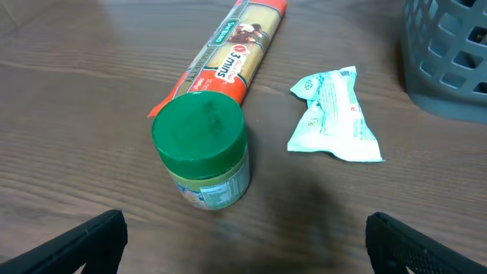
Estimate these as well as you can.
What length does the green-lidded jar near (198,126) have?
Around 3.7 in.
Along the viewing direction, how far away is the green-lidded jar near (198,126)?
Around 6.7 in.
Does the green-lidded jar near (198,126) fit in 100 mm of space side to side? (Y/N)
Y.
